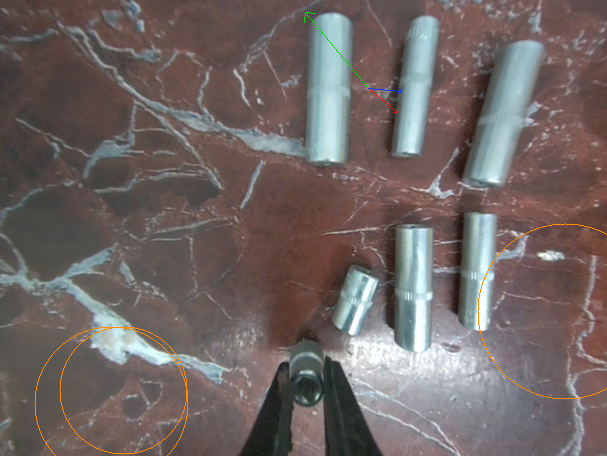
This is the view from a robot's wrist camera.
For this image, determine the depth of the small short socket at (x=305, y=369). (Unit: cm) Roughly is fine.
It's about 9 cm away.
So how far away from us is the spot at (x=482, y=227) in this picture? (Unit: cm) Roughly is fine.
Close to 10 cm.
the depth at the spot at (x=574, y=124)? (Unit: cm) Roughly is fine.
I'd estimate 10 cm.
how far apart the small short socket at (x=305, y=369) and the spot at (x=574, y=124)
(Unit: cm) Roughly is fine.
Estimated: 14 cm.
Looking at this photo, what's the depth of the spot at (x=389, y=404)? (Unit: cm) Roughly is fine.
12 cm or so.
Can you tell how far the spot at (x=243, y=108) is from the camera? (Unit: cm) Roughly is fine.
Close to 11 cm.
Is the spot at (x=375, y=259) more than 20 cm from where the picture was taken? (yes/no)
no
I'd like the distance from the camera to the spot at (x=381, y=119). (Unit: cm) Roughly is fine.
I'd say 11 cm.
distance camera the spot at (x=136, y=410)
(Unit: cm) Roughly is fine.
That's 13 cm.
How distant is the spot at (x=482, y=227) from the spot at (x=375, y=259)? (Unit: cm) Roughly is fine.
About 4 cm apart.
